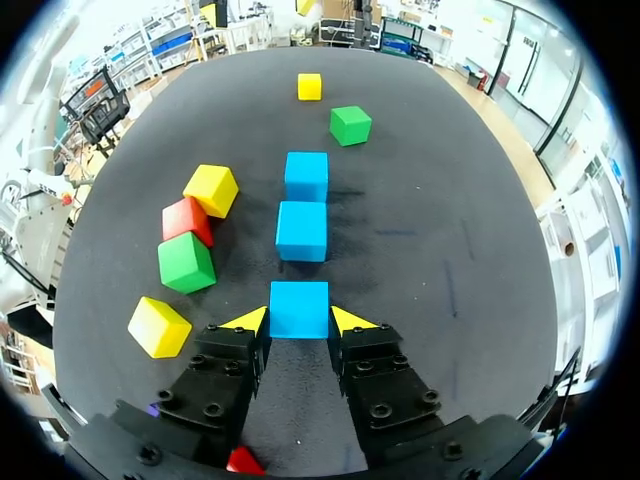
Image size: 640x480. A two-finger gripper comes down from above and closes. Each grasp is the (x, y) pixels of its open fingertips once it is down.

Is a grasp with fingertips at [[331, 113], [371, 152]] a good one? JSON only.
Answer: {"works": true}

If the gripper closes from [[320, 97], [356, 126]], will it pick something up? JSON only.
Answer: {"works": false, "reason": "finger_hits_object"}

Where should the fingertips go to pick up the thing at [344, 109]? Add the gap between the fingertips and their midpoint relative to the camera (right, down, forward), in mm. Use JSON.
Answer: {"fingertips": [[319, 136], [375, 127]], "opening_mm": 68, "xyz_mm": [46, -107, 201]}

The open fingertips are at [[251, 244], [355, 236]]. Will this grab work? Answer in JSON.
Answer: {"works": true}

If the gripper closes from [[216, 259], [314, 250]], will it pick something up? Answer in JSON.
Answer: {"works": false, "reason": "finger_hits_object"}

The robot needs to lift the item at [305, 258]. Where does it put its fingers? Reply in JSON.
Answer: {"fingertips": [[267, 238], [340, 239]]}

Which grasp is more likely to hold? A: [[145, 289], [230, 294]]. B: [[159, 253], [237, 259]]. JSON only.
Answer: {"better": "B", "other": "off_balance"}

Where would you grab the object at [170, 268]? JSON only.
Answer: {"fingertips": [[156, 233], [237, 231]]}

